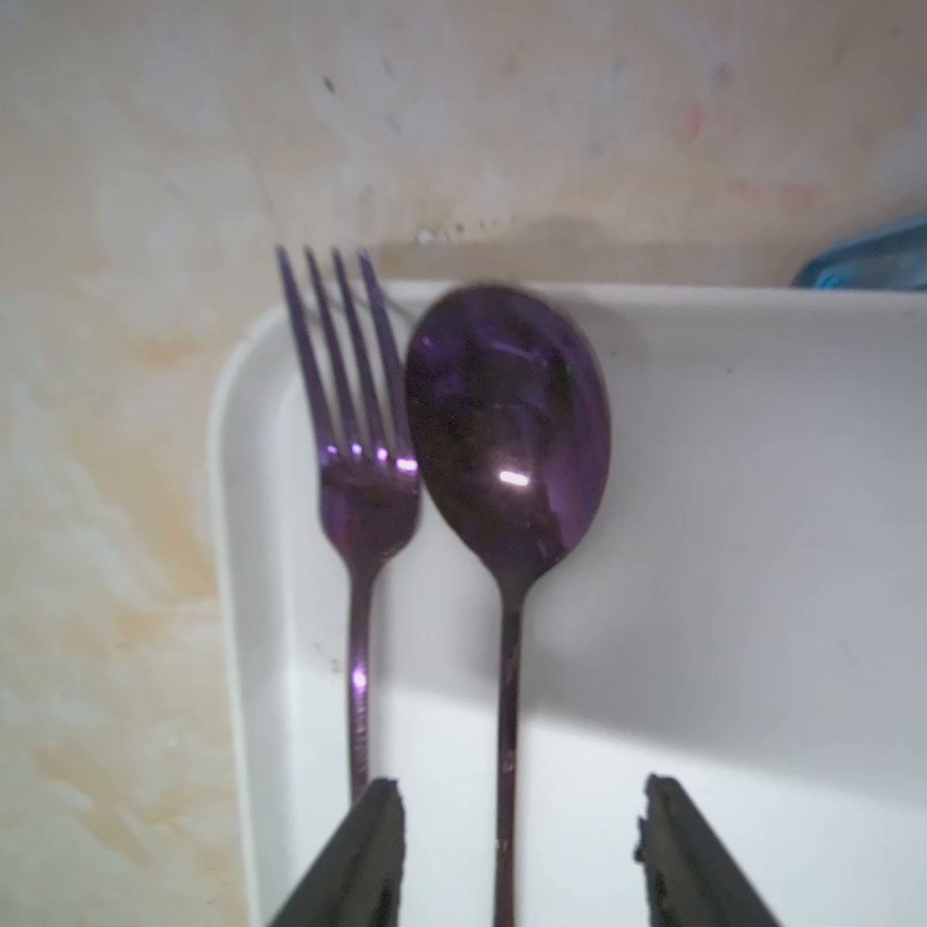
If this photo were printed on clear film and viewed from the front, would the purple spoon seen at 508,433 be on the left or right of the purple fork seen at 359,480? Right
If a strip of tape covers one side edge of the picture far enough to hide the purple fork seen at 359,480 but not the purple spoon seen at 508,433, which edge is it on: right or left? Left
